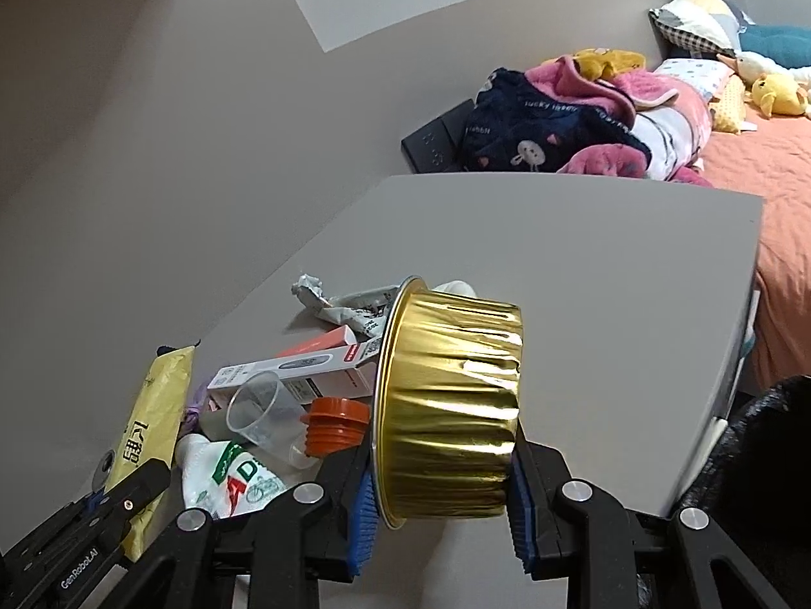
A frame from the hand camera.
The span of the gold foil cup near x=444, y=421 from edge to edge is 3.6 centimeters.
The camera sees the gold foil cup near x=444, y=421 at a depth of 9.4 centimeters.
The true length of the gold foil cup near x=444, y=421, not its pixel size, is 6.3 centimeters.
